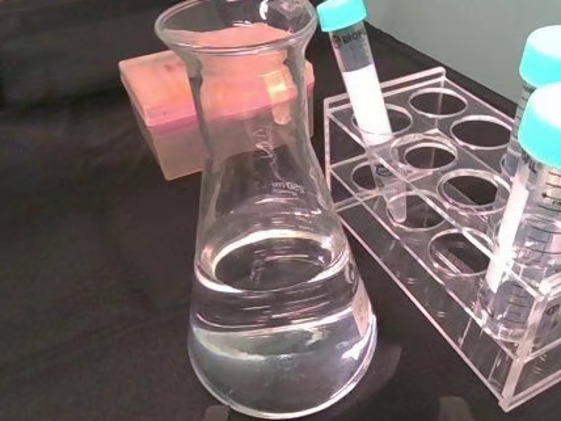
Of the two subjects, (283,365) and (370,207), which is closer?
(283,365)

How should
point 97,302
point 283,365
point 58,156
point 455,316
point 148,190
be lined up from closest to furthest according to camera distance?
1. point 283,365
2. point 455,316
3. point 97,302
4. point 148,190
5. point 58,156

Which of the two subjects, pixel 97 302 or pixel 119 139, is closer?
pixel 97 302

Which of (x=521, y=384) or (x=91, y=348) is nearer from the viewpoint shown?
(x=521, y=384)

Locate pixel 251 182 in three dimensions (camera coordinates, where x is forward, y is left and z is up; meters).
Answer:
(0.164, 0.009, 0.009)

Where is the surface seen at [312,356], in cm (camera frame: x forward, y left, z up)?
(19.5, -1.2, -5.6)

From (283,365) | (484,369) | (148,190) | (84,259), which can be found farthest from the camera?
(148,190)

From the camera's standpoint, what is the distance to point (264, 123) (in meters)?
0.150

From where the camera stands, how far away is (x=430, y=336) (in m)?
0.237

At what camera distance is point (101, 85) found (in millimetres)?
476

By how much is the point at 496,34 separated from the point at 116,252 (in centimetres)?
65.1

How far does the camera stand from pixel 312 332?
19.1cm

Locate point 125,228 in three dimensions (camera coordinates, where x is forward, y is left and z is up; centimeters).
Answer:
(31.8, 9.3, -1.1)

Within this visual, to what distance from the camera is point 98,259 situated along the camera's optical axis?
0.981 feet

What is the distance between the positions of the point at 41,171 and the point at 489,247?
31.1 cm

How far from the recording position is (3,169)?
38.1cm

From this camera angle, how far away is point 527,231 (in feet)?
0.566

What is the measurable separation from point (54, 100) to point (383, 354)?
36.7 centimetres

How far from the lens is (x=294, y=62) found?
0.465 ft

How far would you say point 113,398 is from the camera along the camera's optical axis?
0.228 meters

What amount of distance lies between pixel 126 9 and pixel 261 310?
0.545m

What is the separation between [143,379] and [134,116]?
251 mm

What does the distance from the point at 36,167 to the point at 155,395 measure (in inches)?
8.82
